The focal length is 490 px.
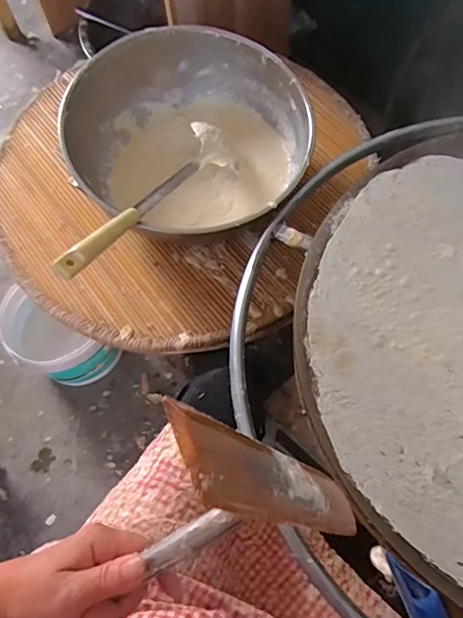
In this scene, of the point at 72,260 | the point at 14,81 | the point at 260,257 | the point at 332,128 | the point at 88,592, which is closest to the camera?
the point at 88,592

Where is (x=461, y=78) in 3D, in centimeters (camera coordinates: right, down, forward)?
(55.9, -55.9, 117.9)

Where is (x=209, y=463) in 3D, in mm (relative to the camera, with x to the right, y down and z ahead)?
(-10, 70, 221)

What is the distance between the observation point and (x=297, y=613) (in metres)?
0.555

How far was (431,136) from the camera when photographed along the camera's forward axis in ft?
2.130

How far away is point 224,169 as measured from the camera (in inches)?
28.22

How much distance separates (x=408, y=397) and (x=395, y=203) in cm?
24.1

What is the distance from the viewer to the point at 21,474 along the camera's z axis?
104.9cm

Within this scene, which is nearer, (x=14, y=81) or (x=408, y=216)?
(x=408, y=216)

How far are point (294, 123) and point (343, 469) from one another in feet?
1.710

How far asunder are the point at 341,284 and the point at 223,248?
0.249 metres

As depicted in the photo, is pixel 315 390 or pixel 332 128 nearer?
pixel 315 390

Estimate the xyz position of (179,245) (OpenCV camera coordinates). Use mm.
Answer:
(-79, -98, 743)

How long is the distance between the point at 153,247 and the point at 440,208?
0.405 metres

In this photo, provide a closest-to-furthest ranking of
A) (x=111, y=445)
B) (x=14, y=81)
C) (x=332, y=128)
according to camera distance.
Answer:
(x=332, y=128) → (x=111, y=445) → (x=14, y=81)

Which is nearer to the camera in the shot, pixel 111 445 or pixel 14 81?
pixel 111 445

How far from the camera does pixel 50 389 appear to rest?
3.615 ft

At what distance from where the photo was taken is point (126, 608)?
34.3cm

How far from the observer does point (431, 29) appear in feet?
3.855

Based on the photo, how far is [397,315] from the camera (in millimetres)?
527

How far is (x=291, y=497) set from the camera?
29.4cm

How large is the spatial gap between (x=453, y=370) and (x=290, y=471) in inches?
10.50

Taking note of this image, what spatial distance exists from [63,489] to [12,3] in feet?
4.857
